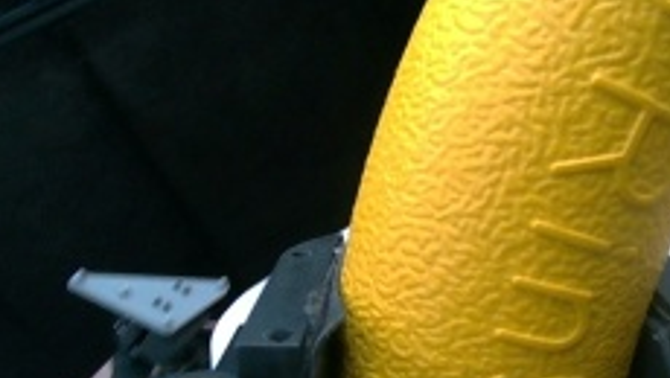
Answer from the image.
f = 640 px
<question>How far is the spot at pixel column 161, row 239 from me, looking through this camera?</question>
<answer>~134.9 cm.</answer>
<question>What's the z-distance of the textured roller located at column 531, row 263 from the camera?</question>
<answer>~6.5 cm.</answer>
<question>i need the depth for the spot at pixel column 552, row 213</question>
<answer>~6.4 cm.</answer>
